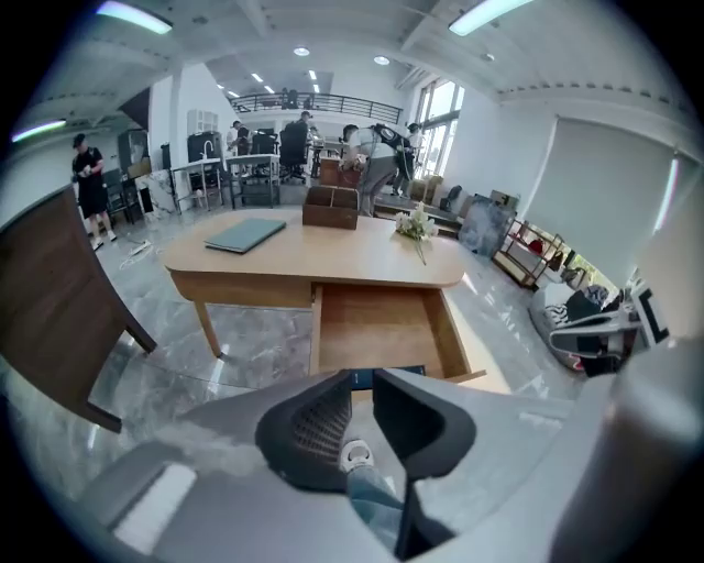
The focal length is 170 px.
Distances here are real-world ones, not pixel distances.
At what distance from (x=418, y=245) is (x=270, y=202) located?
8.649ft

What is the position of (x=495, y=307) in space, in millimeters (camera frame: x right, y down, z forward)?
(1143, 178, 1112)

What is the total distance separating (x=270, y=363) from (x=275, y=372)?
0.147 ft

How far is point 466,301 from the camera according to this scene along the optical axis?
1.101 m

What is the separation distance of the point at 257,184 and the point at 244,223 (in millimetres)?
2477

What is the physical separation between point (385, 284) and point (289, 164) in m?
3.252

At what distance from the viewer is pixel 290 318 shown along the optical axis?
0.762 meters

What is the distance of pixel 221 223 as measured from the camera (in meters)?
0.477

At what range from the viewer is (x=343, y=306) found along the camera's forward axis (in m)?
0.424

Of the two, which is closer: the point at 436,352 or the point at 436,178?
the point at 436,352

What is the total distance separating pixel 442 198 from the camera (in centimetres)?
288.8

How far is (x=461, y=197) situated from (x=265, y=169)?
365.1 cm

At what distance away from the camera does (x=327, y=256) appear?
398 millimetres

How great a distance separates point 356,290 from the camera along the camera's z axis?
46.2cm

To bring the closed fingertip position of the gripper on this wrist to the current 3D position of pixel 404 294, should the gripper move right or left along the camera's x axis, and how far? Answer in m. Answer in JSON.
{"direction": "right", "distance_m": 0.139}

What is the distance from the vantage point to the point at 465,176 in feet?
8.167

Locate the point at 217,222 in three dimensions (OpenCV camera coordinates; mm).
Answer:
(-506, -231, 484)

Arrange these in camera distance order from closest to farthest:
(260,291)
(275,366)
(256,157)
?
(260,291)
(275,366)
(256,157)

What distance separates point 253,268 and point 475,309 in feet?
4.360

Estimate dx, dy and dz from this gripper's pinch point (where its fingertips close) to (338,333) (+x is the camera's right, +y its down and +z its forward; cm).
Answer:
(-4.7, 5.9, 26.5)

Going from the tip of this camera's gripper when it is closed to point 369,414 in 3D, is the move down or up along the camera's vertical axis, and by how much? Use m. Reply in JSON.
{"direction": "down", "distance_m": 0.400}

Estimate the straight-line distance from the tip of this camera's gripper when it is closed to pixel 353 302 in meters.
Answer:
0.325

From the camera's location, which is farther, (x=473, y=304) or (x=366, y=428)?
(x=473, y=304)

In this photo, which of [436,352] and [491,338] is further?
[491,338]

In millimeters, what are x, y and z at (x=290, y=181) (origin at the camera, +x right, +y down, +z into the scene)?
(-1135, -1833, 2545)

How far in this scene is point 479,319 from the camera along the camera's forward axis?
38.16 inches

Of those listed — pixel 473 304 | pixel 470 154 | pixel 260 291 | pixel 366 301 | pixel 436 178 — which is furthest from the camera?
pixel 436 178
